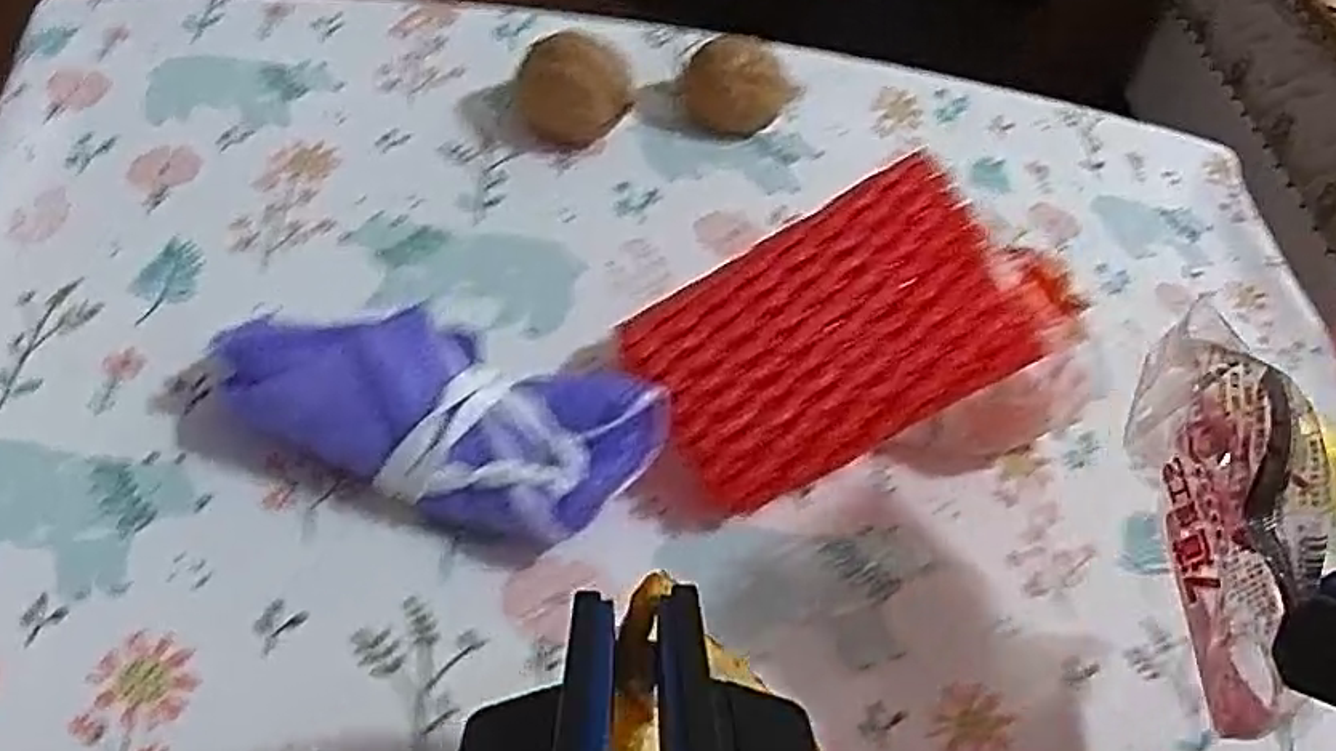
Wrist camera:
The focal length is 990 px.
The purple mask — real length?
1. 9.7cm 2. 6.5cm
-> 1.
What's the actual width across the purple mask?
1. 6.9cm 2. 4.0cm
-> 2.
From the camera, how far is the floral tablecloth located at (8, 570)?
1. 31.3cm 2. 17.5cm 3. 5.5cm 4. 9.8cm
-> 2.
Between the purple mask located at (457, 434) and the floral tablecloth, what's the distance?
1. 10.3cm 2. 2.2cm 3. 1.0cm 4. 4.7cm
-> 1.
